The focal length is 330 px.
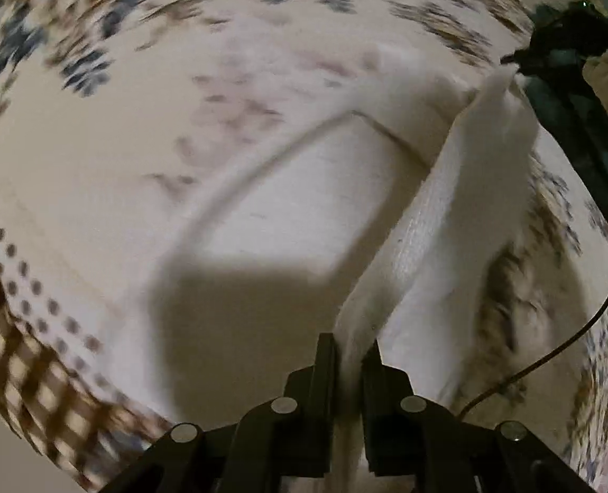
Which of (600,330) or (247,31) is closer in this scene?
(247,31)

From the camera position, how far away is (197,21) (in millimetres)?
273

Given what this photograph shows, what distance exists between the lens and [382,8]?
40.7 centimetres

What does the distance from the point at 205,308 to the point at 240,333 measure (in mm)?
29

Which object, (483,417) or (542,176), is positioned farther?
(542,176)

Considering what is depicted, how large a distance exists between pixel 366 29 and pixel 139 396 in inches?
18.63

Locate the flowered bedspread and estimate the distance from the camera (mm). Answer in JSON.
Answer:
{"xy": [141, 73], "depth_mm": 238}

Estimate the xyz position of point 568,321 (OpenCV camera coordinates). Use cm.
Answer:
(40.6, 11.6, 37.0)

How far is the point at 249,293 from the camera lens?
22.2cm

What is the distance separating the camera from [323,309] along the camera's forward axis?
0.236m

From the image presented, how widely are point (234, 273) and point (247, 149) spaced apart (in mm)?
101

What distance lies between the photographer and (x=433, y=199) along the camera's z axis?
136 millimetres

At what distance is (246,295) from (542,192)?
496 mm

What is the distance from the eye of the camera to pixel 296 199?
25.2cm

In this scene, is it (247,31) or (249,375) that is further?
(247,31)

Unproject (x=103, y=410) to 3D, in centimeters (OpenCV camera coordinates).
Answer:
(-14.0, 10.7, 16.8)

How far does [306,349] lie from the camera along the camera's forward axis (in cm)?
22.4

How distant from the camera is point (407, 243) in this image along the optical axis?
13.1cm
